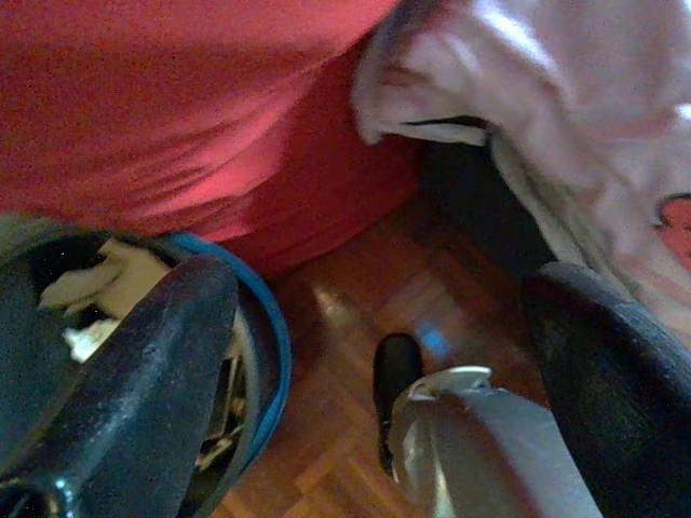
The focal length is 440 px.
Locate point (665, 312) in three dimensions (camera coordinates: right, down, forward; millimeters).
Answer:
(223, 37, 298)

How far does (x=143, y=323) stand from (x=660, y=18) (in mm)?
287

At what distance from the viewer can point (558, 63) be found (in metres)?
0.258

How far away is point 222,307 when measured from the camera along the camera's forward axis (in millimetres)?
89

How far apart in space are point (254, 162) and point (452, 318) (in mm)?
421

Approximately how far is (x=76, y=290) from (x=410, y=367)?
43.5 cm

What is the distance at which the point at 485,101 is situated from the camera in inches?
11.59

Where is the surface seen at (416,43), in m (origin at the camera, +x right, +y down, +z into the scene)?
(0.049, -0.146, 0.294)

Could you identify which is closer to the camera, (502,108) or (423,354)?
(502,108)

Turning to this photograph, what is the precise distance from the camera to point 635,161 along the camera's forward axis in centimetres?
25.8

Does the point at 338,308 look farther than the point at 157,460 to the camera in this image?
Yes

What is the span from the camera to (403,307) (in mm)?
665

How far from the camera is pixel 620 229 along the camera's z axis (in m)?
0.288

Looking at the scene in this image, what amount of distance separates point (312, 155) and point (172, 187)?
0.483ft

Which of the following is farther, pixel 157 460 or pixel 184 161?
pixel 184 161

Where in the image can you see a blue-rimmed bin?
[271,334]

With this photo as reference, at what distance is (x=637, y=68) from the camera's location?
0.782 feet

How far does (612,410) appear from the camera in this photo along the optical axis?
6.8 cm
